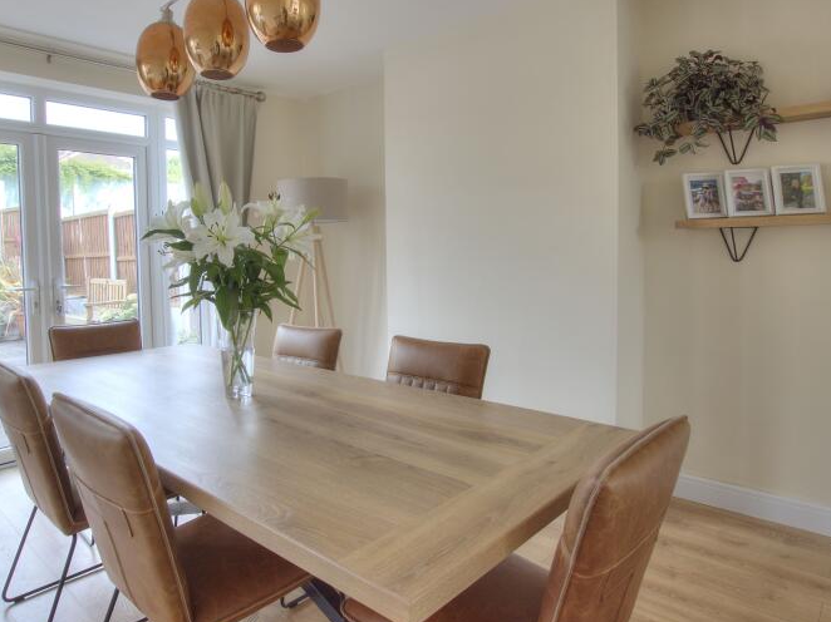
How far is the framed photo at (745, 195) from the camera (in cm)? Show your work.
Edges: (724, 192), (771, 192)
Physical size ≈ 20.9 cm
Size in pixels = 771 − 724 = 47 px
Focal length ≈ 540 px
Depth = focal length × physical size / size in pixels = 540 × 20.9 / 47 = 240.1 cm
